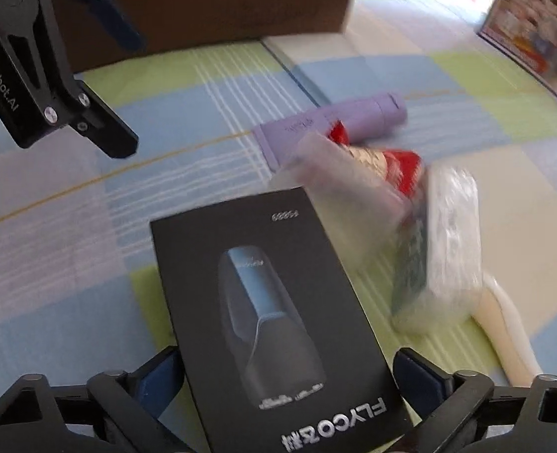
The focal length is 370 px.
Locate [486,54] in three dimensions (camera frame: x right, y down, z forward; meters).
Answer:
(0.273, -0.239, 0.405)

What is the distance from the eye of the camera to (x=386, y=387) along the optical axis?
13.2 cm

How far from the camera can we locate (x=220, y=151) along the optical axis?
252 millimetres

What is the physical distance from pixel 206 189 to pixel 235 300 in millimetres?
106

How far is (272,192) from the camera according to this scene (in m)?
0.179

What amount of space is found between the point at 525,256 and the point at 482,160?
0.307 ft

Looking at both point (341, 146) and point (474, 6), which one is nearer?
point (341, 146)

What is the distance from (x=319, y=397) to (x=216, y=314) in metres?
0.051

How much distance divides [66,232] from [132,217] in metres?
0.044

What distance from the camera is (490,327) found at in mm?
191

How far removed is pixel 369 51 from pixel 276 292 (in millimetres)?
309

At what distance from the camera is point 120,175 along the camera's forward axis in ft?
0.757

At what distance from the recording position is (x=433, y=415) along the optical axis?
0.067 meters

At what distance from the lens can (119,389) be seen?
0.079 meters

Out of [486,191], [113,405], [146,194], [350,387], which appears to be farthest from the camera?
[486,191]

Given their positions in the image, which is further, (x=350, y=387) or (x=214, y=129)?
(x=214, y=129)

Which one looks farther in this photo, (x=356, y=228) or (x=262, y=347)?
(x=356, y=228)

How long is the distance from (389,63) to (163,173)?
0.828 ft

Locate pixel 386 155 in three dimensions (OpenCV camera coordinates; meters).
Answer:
(0.069, -0.047, 0.232)

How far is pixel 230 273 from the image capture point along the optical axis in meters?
0.152

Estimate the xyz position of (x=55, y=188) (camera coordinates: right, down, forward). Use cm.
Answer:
(-15.1, -2.9, 22.0)

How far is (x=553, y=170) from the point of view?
29.4cm

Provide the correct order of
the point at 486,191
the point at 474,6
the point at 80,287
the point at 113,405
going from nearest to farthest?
the point at 113,405, the point at 80,287, the point at 486,191, the point at 474,6
